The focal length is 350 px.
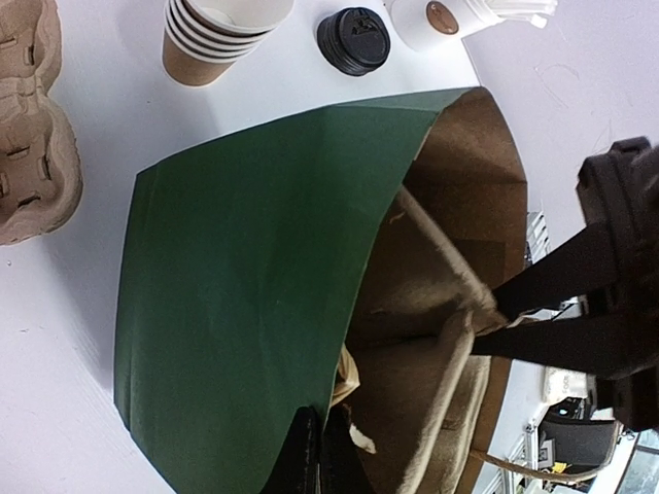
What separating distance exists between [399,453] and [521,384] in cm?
77.8

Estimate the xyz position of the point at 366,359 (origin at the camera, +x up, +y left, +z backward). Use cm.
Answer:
(-4.2, -1.6, -11.9)

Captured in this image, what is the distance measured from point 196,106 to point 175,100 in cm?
2.2

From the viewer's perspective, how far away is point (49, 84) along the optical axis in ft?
0.67

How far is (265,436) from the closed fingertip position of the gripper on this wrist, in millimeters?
19

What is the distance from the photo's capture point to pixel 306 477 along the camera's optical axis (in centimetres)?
6.1

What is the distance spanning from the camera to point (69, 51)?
9.63 inches

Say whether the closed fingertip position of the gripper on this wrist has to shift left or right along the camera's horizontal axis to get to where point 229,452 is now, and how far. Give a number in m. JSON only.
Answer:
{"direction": "left", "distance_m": 0.033}

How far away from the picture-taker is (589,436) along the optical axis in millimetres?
1137

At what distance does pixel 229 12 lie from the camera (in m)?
0.19

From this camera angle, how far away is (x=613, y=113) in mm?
439

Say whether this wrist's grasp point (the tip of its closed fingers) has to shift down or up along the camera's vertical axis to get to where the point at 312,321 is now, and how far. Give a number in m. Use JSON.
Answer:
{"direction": "up", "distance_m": 0.032}

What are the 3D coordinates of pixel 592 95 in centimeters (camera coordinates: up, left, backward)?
(26.0, -48.6, -45.4)

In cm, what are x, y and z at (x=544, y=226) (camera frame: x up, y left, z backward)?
(3.2, -50.4, -67.6)

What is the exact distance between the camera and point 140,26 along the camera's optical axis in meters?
0.28

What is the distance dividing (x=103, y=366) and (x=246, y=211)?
0.27m

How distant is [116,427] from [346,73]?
1.586 feet

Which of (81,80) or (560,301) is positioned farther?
(81,80)

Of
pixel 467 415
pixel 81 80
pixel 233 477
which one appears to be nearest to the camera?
pixel 233 477

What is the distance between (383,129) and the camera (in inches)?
3.26

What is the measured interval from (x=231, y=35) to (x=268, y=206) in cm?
16.6

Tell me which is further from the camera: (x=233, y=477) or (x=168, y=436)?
(x=168, y=436)

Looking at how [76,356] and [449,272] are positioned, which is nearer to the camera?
[449,272]

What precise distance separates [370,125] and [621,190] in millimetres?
83

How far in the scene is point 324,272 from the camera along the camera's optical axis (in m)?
0.09

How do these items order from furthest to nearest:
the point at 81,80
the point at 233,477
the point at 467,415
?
the point at 81,80 > the point at 467,415 > the point at 233,477

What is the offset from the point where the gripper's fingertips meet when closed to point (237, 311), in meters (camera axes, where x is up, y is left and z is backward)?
(0.029, 0.028, -0.022)
